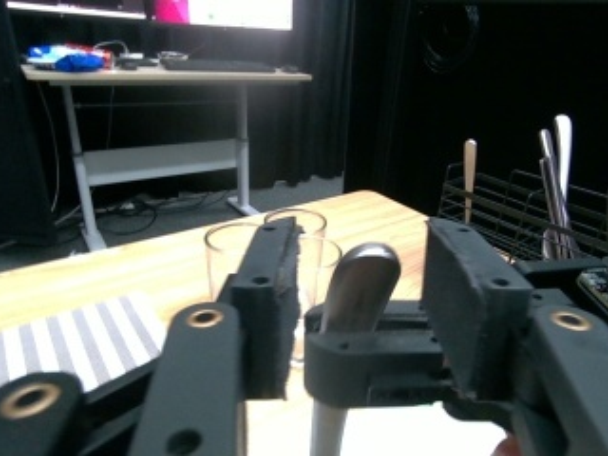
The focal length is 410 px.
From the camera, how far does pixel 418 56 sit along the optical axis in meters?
1.539

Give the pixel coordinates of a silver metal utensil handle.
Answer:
[356,280]

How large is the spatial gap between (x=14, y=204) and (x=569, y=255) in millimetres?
1727

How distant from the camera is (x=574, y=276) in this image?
0.486 feet

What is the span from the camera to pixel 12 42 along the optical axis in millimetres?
1281

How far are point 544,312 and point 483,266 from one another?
0.043ft

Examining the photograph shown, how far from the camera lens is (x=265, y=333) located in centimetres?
7.7

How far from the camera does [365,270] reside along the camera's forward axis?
4.35 inches

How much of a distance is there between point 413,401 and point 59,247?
1.928m

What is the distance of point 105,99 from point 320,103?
1196 mm

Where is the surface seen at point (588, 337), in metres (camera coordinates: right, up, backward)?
(0.043, -0.017, -0.060)

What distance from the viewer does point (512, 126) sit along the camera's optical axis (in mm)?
1309

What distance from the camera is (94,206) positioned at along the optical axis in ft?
6.898

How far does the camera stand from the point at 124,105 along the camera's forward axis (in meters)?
1.801

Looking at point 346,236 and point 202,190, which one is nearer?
point 346,236

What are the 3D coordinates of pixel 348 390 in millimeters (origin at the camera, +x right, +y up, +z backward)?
(13, -46, -115)

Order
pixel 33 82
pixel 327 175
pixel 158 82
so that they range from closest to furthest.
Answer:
pixel 158 82
pixel 33 82
pixel 327 175
